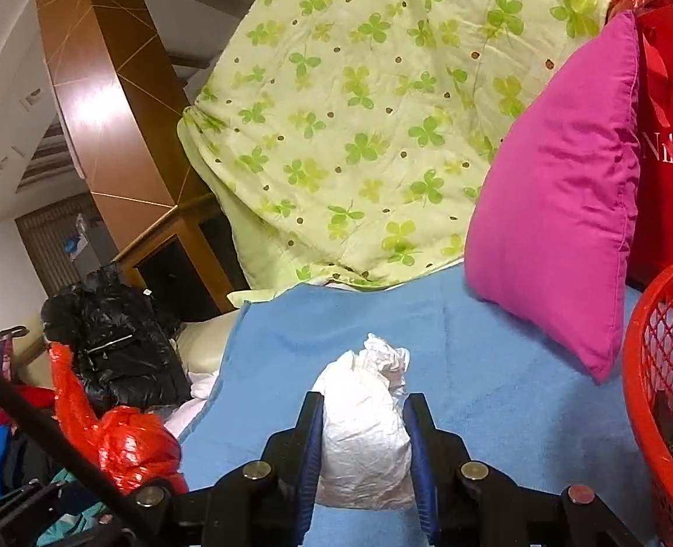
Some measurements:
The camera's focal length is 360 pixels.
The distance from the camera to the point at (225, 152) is 112 cm.
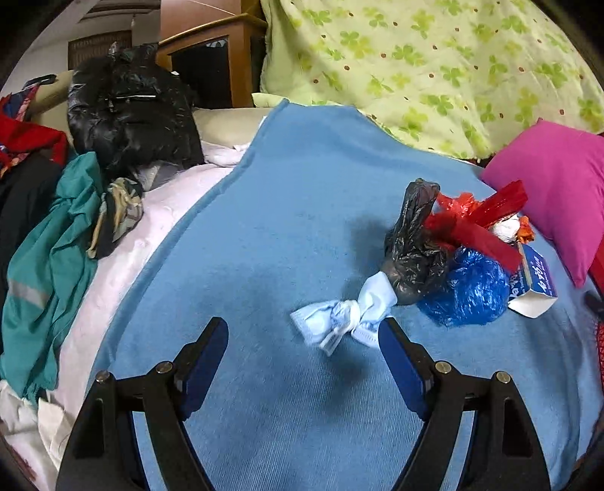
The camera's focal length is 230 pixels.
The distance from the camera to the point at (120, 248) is 27 cm.
